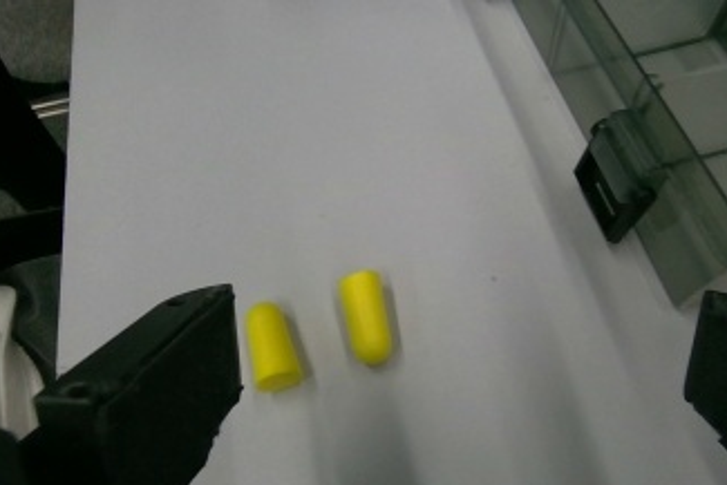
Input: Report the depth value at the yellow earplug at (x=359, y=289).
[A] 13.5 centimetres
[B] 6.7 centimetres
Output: [A]
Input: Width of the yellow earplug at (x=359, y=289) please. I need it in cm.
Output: 1.2 centimetres
